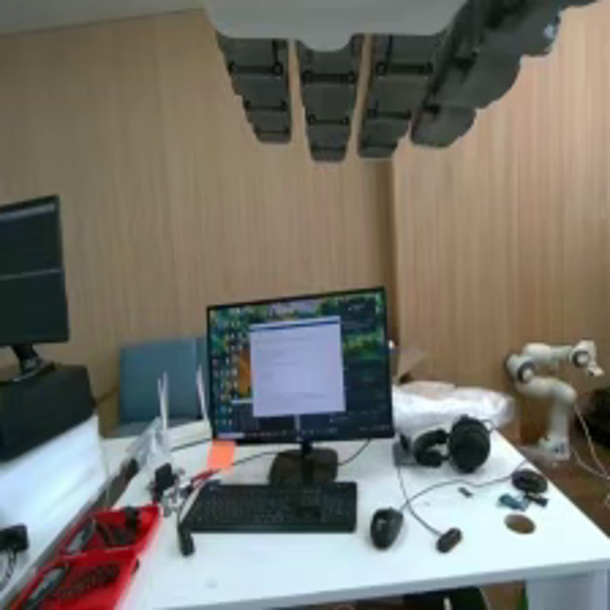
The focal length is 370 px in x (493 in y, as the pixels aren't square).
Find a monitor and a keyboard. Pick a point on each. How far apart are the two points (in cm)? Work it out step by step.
Monitor: pixel (300, 366), depth ≈ 109.9 cm
Keyboard: pixel (270, 507), depth ≈ 95.4 cm
Gap in the image plane ≈ 26.7 cm
Depth gap = 109.9 − 95.4 = 14.5 cm
Total distance = √(gap in the image plane² + depth gap²) = √(26.7² + 14.5²) = 30.4 cm
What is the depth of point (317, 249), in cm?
262.3
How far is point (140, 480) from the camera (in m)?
1.160
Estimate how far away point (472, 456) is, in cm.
100.8
